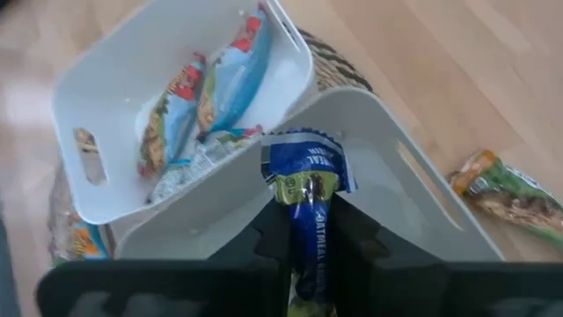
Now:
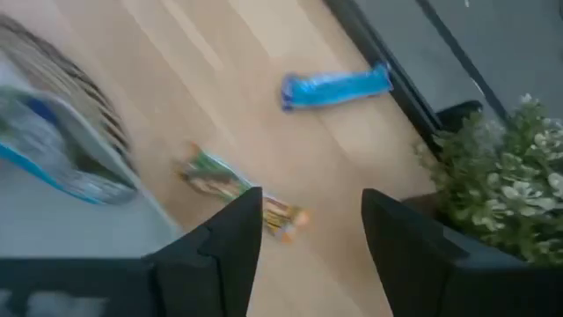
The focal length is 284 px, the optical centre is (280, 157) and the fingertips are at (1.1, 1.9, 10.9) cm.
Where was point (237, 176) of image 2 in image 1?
[558, 202]
